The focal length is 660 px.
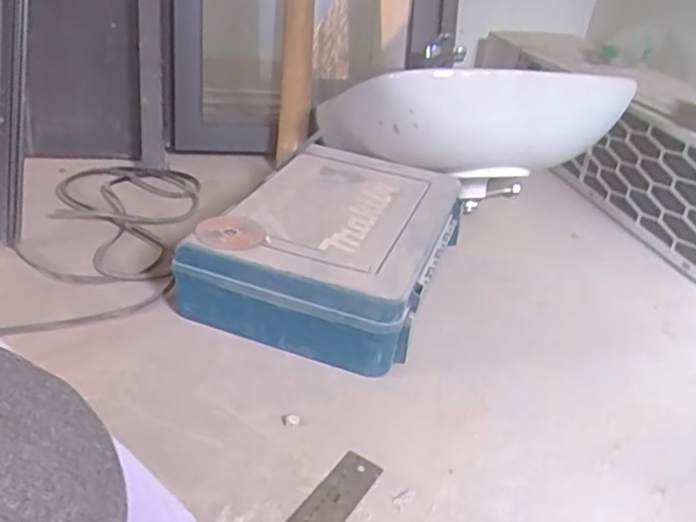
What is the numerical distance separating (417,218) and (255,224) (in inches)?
9.39

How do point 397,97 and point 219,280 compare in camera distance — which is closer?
point 219,280

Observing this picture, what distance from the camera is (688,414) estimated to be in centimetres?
83.7

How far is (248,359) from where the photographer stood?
0.822 metres

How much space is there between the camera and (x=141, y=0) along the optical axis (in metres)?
1.090

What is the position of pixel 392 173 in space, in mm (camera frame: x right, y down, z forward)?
(73, -144, 1097)

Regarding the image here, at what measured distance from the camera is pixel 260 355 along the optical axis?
83.2cm

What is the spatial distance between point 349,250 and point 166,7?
571mm

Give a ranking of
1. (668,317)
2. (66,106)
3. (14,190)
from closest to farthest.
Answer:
1. (14,190)
2. (668,317)
3. (66,106)

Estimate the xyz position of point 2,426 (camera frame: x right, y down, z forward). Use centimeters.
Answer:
(-9.5, 4.6, 18.0)

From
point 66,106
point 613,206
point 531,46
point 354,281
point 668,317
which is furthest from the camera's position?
point 531,46

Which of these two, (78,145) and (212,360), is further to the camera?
(78,145)

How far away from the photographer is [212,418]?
0.721 meters

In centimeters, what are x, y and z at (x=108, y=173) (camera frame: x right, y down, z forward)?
(-43.3, -15.8, 118.1)

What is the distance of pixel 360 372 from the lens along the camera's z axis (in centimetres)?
81.8

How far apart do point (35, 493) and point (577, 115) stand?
1045mm

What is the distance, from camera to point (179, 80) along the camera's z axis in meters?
1.194

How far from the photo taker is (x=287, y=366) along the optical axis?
82.4cm

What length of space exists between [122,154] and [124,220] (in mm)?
230

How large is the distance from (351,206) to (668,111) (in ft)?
2.358

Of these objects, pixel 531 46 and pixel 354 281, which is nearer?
pixel 354 281

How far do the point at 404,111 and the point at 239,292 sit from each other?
1.340 feet

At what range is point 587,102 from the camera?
105.0 cm
